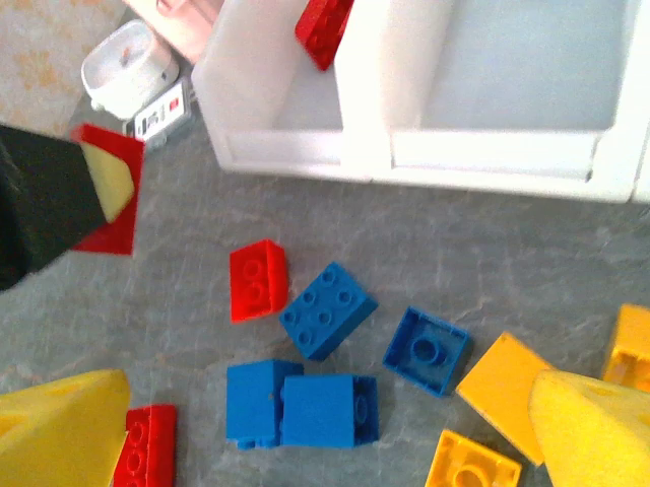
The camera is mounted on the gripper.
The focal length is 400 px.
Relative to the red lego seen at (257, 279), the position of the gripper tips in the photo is lower.
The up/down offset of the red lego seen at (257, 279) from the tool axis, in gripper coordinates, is 0.059 m down.
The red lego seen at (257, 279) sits 0.164 m from the gripper's fingertips.
